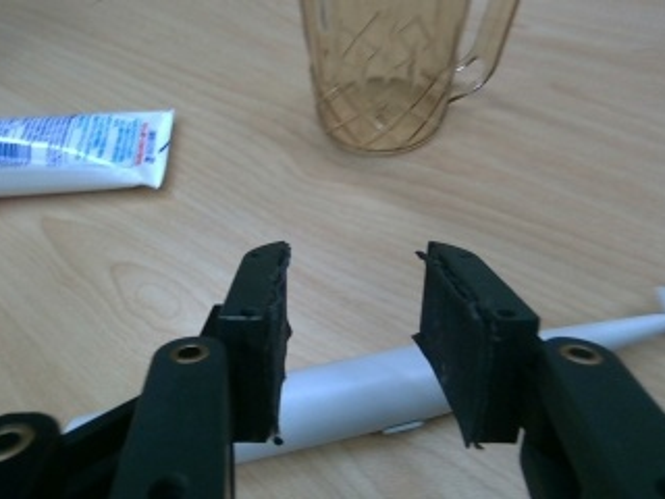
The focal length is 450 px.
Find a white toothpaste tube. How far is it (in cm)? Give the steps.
Location: (46, 154)
Edge pixels: (23, 117), (28, 194)
Apparent size = sqrt((28 - 23)**2 + (194 - 117)**2) = 77 px
Physical size ~ 4.0 cm
Depth = focal length * physical size / apparent size = 450 * 4.0 / 77 = 23.4 cm
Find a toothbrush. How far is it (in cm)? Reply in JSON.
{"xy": [370, 394], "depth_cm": 14.6}
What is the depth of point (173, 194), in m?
0.23
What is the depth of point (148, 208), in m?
0.23
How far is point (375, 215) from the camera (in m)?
0.21
